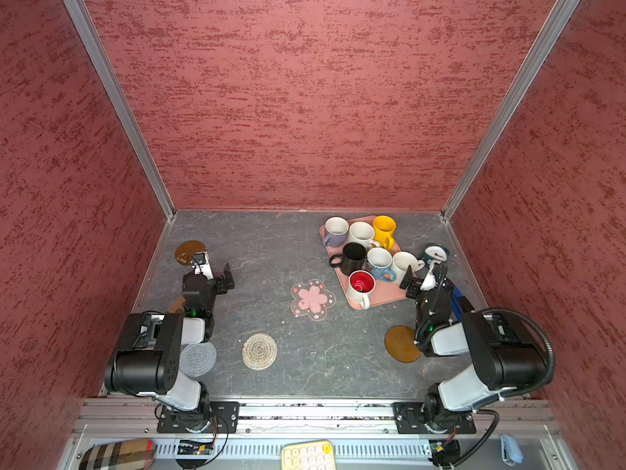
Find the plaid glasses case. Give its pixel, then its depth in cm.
(107, 457), 68.1 cm
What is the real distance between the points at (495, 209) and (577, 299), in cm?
37.7
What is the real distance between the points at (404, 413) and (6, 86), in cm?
114.8
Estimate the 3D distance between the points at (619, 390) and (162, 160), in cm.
140.9
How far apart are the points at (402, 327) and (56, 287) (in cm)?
95.2
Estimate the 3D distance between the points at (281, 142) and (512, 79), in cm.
71.8
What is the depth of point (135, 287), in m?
1.033
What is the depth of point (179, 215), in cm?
123.5
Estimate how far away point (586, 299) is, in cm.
67.5
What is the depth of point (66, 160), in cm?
71.0
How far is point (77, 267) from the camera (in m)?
0.752
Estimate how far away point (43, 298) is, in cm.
65.2
